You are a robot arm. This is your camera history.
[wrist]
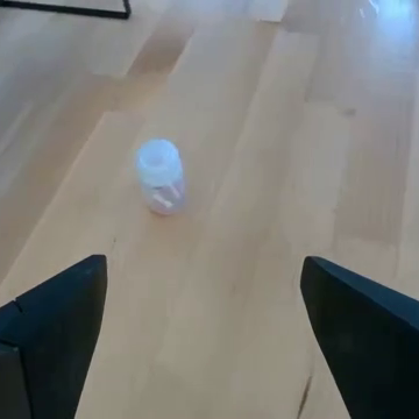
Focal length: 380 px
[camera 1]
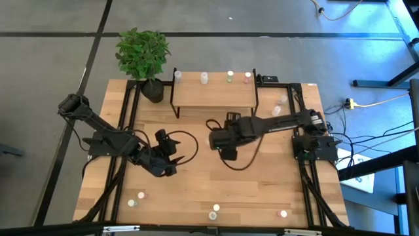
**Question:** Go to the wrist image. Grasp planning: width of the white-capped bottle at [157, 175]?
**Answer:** 3.3 centimeters

